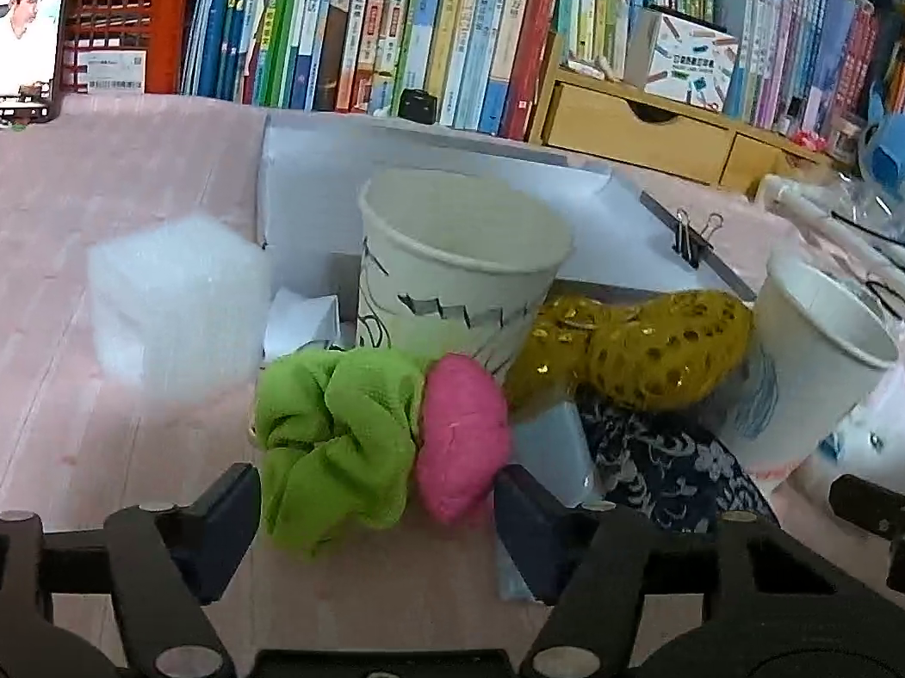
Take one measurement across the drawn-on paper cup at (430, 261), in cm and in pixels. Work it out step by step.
Physical size ≈ 6.1 cm
Edges: (361, 243), (547, 294)
Apparent size = √((547 - 361)² + (294 - 243)²) = 193 px
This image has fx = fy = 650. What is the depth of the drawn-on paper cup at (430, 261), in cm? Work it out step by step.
Depth = focal length · physical size / apparent size = 650 · 6.1 / 193 = 20.5 cm
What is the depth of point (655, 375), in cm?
20.8
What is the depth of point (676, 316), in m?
0.229
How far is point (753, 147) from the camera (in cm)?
67.1
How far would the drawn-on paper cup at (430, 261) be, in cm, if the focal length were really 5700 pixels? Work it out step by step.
Depth = focal length · physical size / apparent size = 5700 · 6.1 / 193 = 180.2 cm
